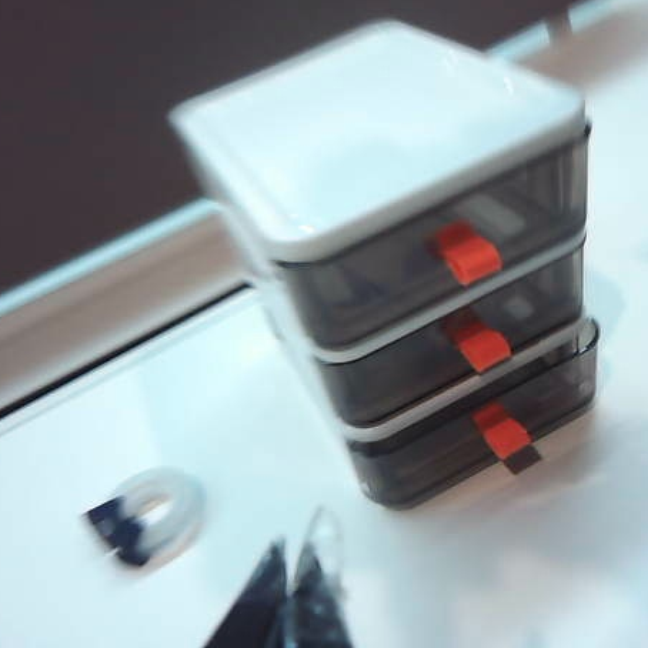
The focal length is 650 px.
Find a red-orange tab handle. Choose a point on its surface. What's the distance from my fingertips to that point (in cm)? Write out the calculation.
Where the fingertips would meet: at (292, 567), depth ≈ 9.5 cm
Red-orange tab handle: at (473, 259), depth ≈ 23.7 cm
Ahead = object depth − fingertip depth = 23.7 − 9.5 = 14.2 cm
Right of the fingertips ≈ 5.2 cm
Down from the fingertips ≈ -5.6 cm
Total distance = √(ahead² + right² + down²) = √(14.2² + 5.2² + (-5.6)²) = 16.1 cm
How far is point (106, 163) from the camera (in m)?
0.533
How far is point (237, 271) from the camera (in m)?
0.505
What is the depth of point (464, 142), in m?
0.234
